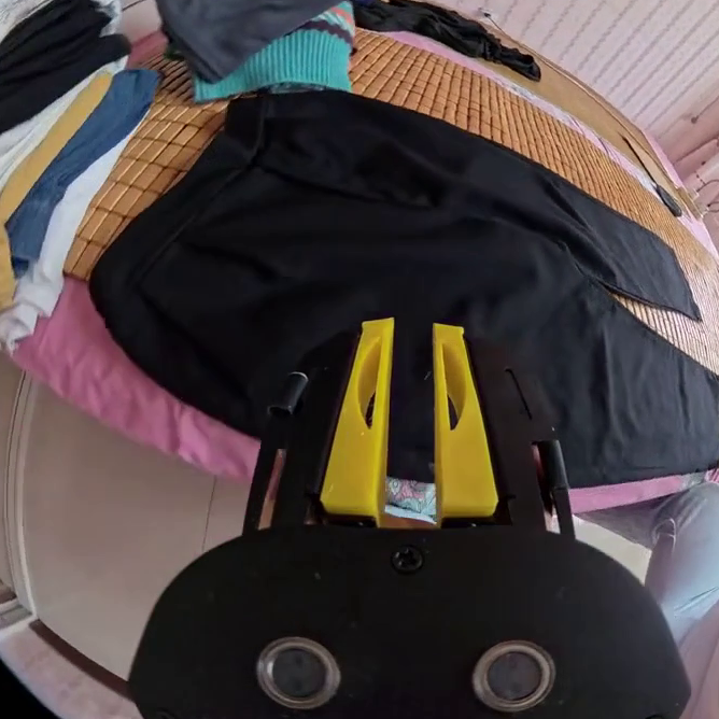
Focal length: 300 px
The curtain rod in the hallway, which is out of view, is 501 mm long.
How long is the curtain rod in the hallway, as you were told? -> The curtain rod in the hallway is 501 mm long.
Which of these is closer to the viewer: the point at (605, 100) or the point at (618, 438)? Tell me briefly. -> Should be the point at (618, 438).
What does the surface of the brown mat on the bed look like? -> It is made of many small rectangular tiles laid out in a grid.
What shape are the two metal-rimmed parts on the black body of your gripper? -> Round
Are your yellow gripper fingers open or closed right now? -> Open
